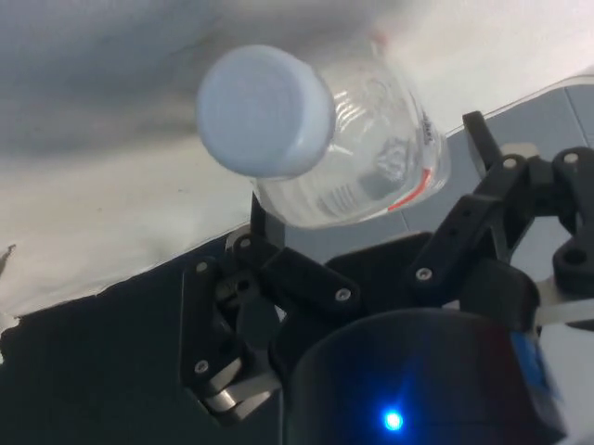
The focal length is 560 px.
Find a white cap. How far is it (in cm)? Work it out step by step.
Position in the image: (265, 111)
Endpoints: (196, 111), (334, 111)
Span in pixels = 334 - 196 = 138 px
True span: about 3.5 cm
Distance = focal length * true span / span in pixels = 560 * 3.5 / 138 = 14.2 cm
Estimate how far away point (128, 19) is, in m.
0.137
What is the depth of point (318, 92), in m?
0.136
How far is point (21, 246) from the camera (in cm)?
34.8
